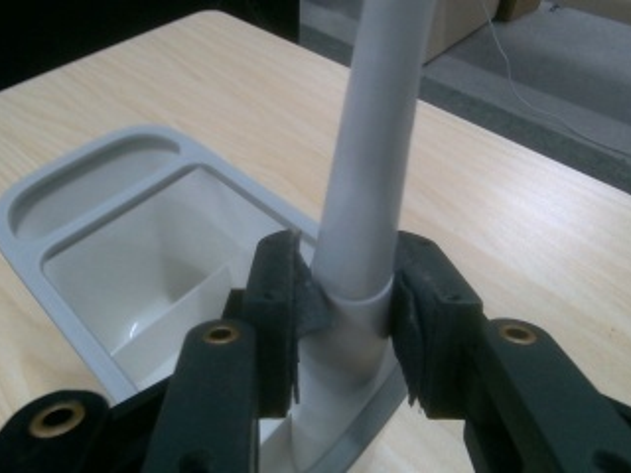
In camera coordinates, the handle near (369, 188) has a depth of 0.076 m.
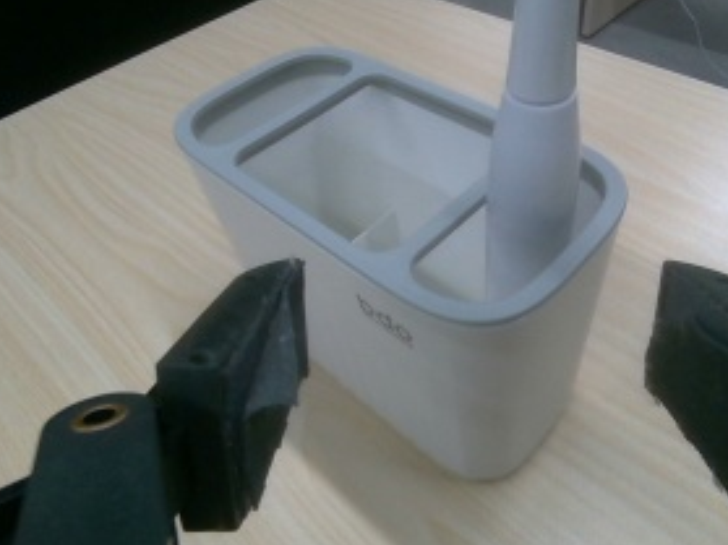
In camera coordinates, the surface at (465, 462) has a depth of 0.203 m.
